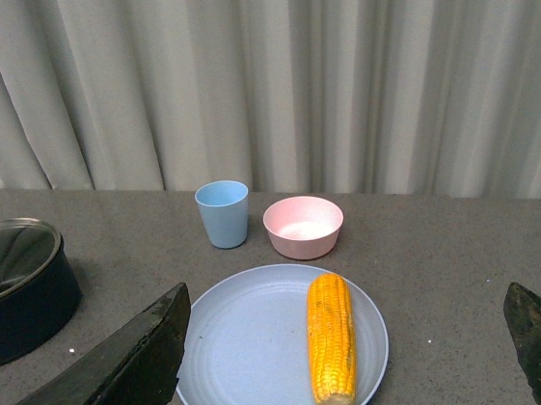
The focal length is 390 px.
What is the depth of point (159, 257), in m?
0.569
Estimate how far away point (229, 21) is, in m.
0.598
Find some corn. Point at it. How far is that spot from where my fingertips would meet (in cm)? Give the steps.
Where the fingertips would meet: at (338, 292), depth ~ 10.0 cm
Corn: at (332, 353), depth ~ 35.8 cm
Ahead = object depth - fingertip depth = 35.8 - 10.0 = 25.8 cm
Right of the fingertips ~ 1.5 cm
Down from the fingertips ~ 11.5 cm
Total distance = sqrt(ahead**2 + right**2 + down**2) = sqrt(25.8**2 + 1.5**2 + 11.5**2) = 28.3 cm
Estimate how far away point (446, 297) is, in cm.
48.5
